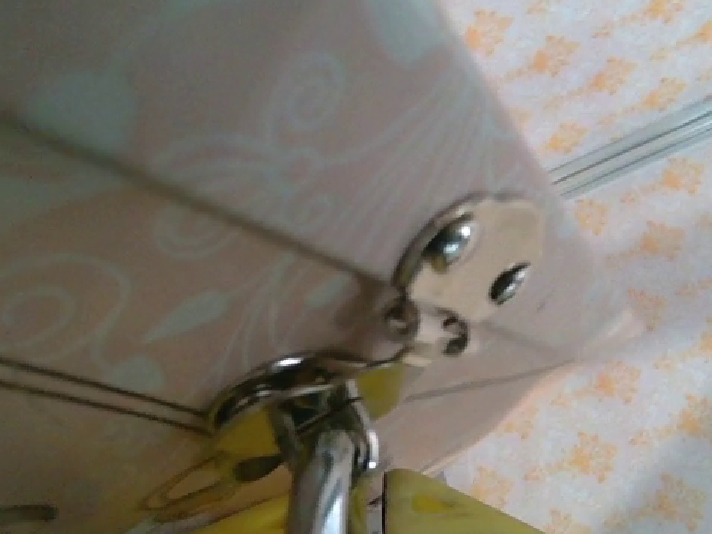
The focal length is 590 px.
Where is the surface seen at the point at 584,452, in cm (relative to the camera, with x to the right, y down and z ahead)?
(26.2, 21.2, 66.7)

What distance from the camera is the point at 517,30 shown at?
599mm

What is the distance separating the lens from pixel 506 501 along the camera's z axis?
0.676 meters

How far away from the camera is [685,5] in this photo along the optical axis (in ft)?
2.046

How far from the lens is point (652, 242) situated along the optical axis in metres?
0.741

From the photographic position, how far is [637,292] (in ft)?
2.369

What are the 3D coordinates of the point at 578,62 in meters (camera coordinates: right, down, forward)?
(0.245, -0.224, 0.655)

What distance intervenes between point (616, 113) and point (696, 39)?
11.3 centimetres

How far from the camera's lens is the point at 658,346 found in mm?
685

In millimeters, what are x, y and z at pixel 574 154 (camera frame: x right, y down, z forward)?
(290, -149, 789)

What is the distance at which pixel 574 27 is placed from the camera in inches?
24.15

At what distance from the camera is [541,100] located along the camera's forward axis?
690mm

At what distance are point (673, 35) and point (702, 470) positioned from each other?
0.471 metres

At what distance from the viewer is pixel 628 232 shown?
0.759 meters
